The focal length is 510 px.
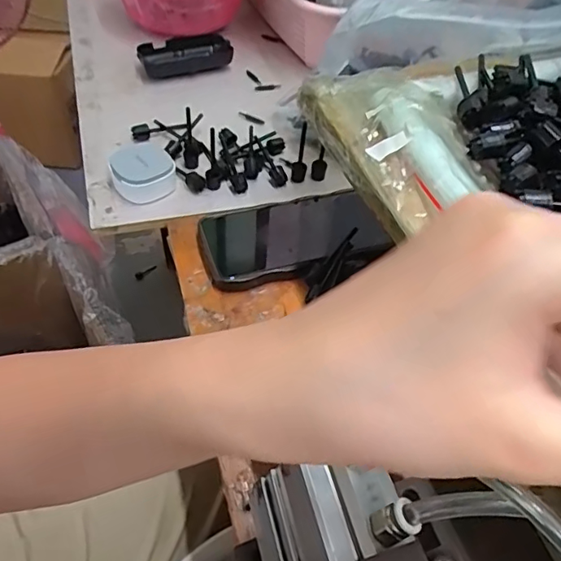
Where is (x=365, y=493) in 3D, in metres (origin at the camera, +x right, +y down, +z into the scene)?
(0.038, 0.094, 0.224)

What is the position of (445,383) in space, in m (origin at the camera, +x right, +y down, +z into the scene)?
(0.038, 0.024, 0.116)

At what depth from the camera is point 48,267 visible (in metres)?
0.76

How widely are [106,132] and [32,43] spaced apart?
101.0 centimetres

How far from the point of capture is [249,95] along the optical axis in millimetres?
584

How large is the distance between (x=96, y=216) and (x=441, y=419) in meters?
0.39

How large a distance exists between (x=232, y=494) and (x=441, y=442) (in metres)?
0.22

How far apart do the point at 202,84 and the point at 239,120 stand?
0.09 m

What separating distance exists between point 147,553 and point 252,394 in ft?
1.17

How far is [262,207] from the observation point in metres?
0.45

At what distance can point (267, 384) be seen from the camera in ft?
0.45

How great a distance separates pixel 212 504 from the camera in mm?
467

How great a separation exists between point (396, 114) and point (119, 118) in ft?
1.07

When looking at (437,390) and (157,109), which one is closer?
(437,390)

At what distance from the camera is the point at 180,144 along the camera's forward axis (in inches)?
19.71

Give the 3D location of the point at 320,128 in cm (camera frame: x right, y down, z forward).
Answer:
(2.7, -10.1, 33.6)

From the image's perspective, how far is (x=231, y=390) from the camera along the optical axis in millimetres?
143

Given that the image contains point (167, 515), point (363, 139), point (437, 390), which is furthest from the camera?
point (167, 515)

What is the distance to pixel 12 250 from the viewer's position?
2.437ft

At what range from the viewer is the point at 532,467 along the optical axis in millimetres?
118

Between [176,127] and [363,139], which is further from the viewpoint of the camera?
[176,127]

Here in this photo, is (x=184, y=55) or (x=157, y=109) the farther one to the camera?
(x=184, y=55)

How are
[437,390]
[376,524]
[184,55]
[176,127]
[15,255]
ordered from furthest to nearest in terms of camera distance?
[15,255] > [184,55] > [176,127] > [376,524] > [437,390]
